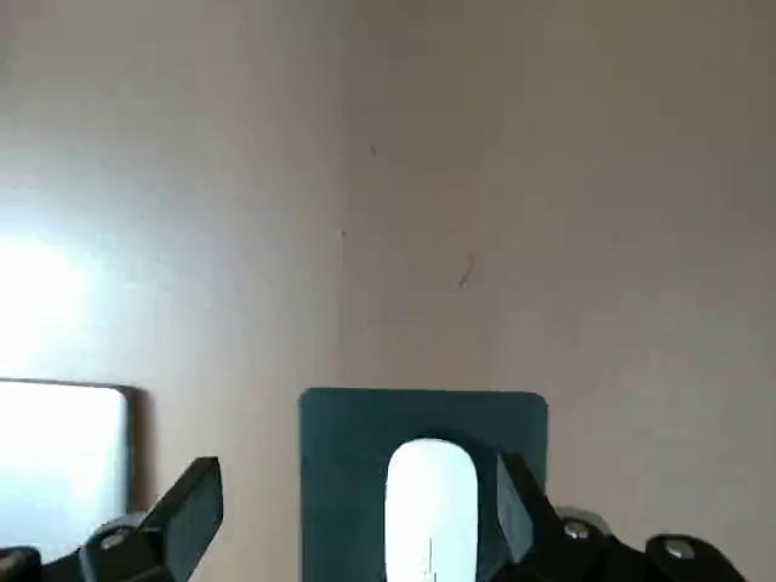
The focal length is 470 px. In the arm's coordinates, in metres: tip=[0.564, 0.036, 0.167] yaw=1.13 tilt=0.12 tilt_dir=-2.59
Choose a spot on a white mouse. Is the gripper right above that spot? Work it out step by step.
White mouse: at (432, 473)
Spot straight below the gripper: (401, 361)
Offset right in the picture ≈ 0.020 m
Offset up in the picture ≈ -0.062 m
Picture right, in the arm's axes = (cos(yaw), sin(yaw)) = (cos(1.13), sin(1.13)) = (0.427, 0.904)
Picture up, in the arm's axes = (-sin(yaw), cos(yaw)) = (-0.904, 0.427)
Move = offset right × picture right + offset up × picture up = 0.020 × (0.427, 0.904) + (-0.062) × (-0.904, 0.427) = (0.065, -0.008) m
New position = tip + move = (0.564, 0.036) + (0.065, -0.008) = (0.629, 0.028) m
Length of the move = √(0.065² + (-0.008)²) = 0.065 m
Lined up (within 0.02 m)? 0.065 ≥ 0.02, so no
